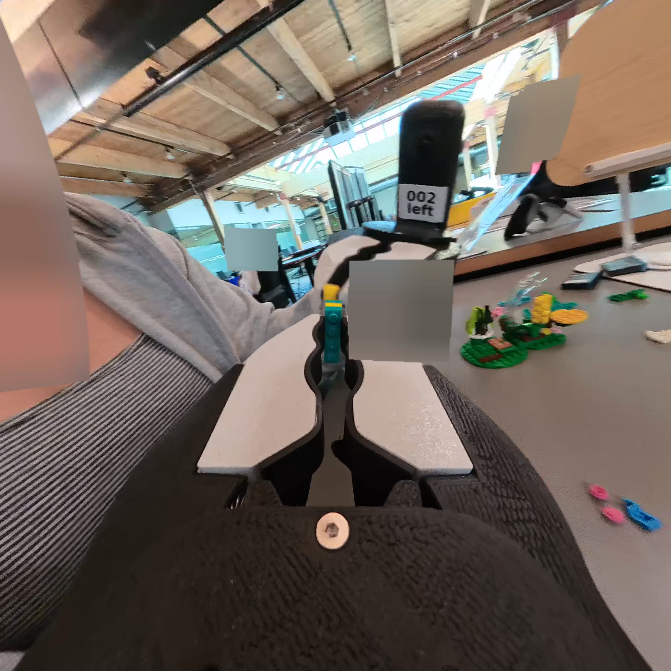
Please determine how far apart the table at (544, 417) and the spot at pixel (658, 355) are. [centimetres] 13.7 centimetres
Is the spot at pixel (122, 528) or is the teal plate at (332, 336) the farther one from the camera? the teal plate at (332, 336)
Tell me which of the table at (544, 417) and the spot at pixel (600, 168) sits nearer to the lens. the table at (544, 417)
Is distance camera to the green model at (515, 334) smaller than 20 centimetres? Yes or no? no
